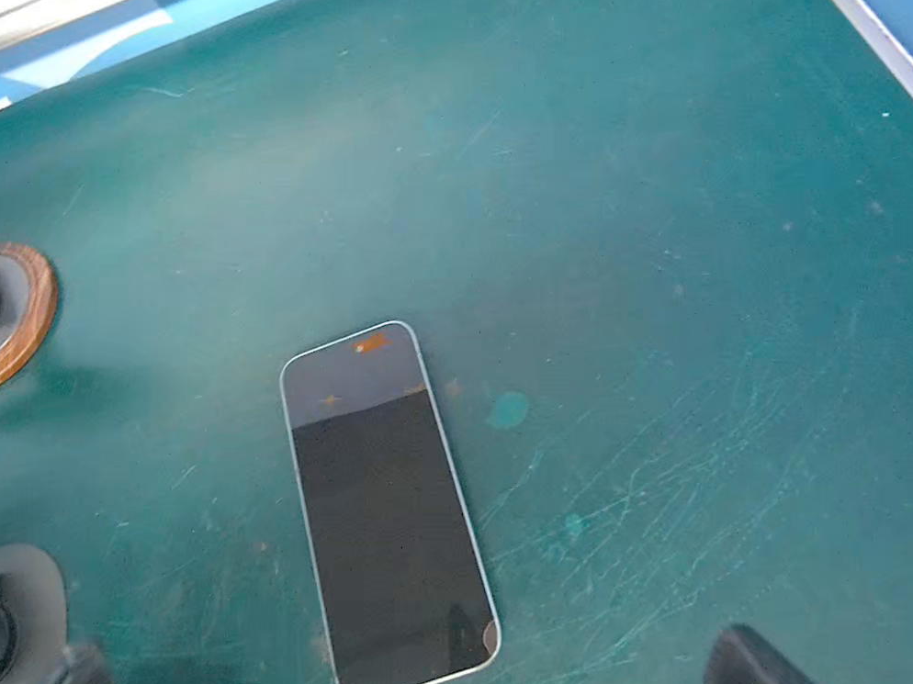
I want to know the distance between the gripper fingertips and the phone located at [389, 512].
approximately 185 mm
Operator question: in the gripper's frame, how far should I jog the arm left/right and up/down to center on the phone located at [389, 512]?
left: 1 mm; down: 111 mm
